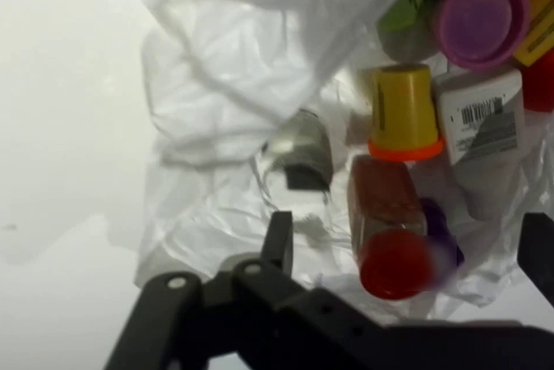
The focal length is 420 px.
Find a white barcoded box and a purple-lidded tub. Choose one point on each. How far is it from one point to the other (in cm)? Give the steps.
White barcoded box: pixel (480, 117), depth ≈ 28.1 cm
Purple-lidded tub: pixel (481, 20), depth ≈ 23.8 cm
Difference in the image plane ≈ 5.1 cm
Depth difference = 28.1 − 23.8 = 4.3 cm
Straight-line distance = √(difference in the image plane² + depth difference²) = √(5.1² + 4.3²) = 6.7 cm
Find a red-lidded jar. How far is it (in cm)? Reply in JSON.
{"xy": [392, 268], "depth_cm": 24.3}
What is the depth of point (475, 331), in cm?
9.4
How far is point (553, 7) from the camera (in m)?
0.243
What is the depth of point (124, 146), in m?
0.319
